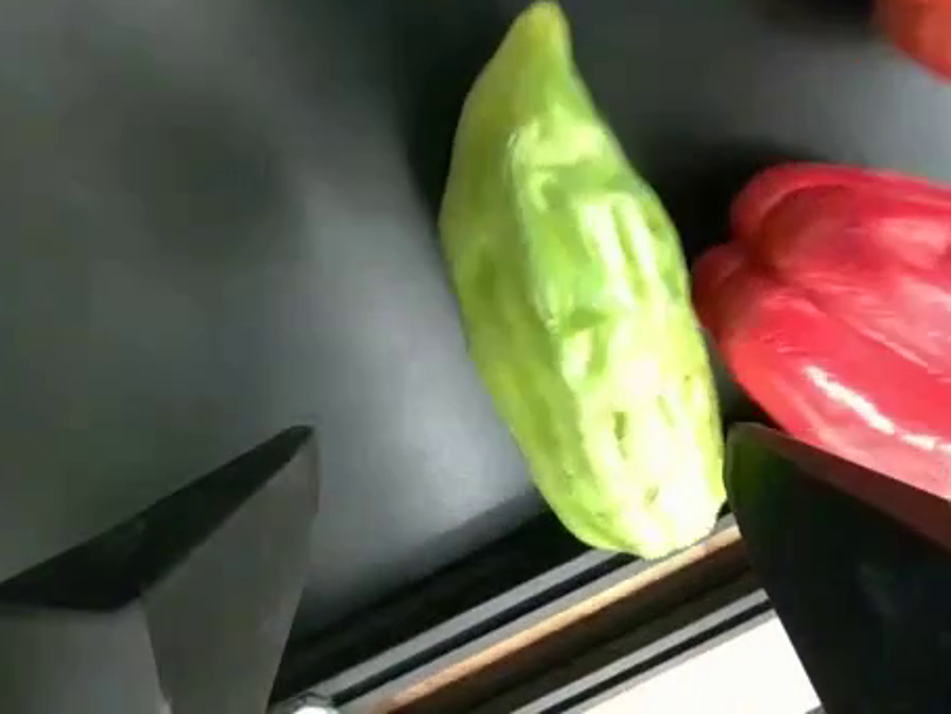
The left/right gap between the gripper fingers and the green cucumber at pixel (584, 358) measures 1 centimeter to the right.
The gripper's remaining advance to be level with the red pepper is 3 centimeters.
The left/right gap between the gripper fingers and the red pepper measures 8 centimeters to the right.
Along where the gripper points, the separation between its tips and the green cucumber is 2 centimeters.
